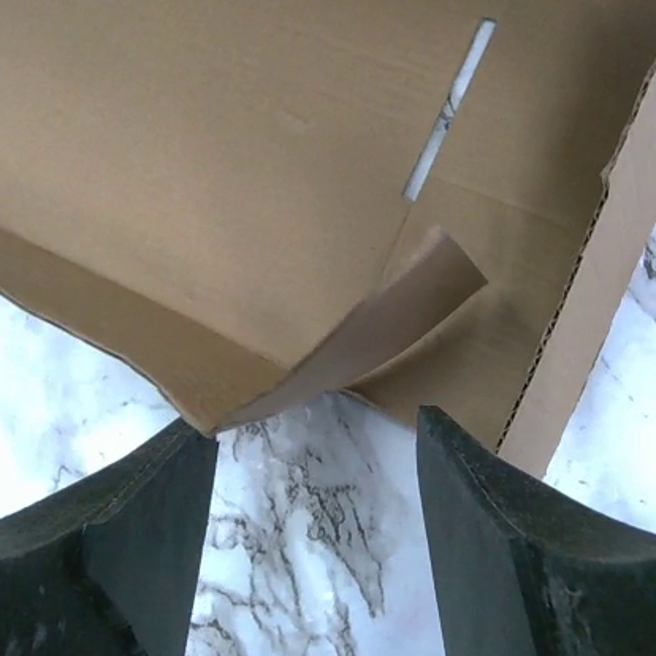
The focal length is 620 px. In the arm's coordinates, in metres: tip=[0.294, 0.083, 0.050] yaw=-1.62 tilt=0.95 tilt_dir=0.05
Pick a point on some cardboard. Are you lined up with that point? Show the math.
Cardboard: at (168, 149)
Where the gripper would land if lowered straight down: (339, 413)
Error right in the picture ≈ -0.053 m
Error up in the picture ≈ 0.085 m
Picture right, in the arm's axes = (cos(yaw), sin(yaw)) = (cos(-1.62), sin(-1.62)) = (-0.049, -0.999)
Picture up, in the arm's axes = (-sin(yaw), cos(yaw)) = (0.999, -0.049)
Move = error right × picture right + error up × picture up = -0.053 × (-0.049, -0.999) + 0.085 × (0.999, -0.049) = (0.088, 0.049) m
New position = tip + move = (0.294, 0.083) + (0.088, 0.049) = (0.382, 0.132) m
Length of the move = √(0.088² + 0.049²) = 0.101 m
Lined up (within 0.02 m)? 0.101 ≥ 0.02, so no
